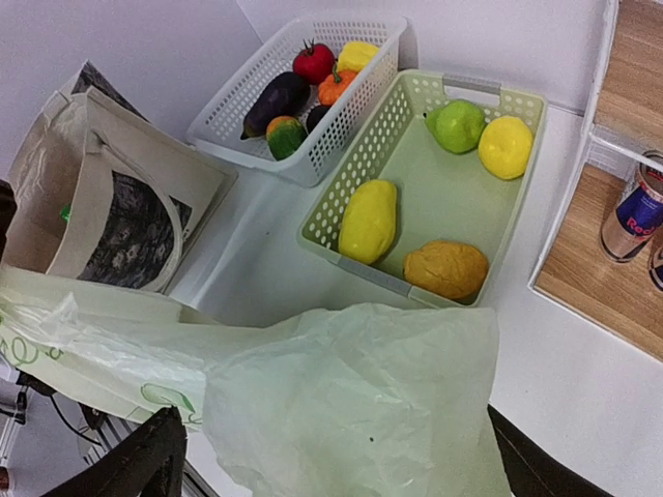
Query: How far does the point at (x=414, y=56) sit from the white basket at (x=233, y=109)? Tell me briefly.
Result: ~33.6 centimetres
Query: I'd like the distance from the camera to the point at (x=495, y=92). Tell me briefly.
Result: About 38.6 centimetres from the camera.
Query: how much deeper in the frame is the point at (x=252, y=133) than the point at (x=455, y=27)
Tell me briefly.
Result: Roughly 13.2 centimetres.
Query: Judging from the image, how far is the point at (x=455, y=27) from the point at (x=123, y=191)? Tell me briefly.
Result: Around 52.0 centimetres, point to point.
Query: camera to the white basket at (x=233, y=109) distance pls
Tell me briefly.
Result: Roughly 58.9 centimetres from the viewpoint.
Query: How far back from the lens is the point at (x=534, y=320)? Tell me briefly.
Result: The depth is 32.9 centimetres.
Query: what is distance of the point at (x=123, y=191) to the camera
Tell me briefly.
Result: It's 36.8 centimetres away.
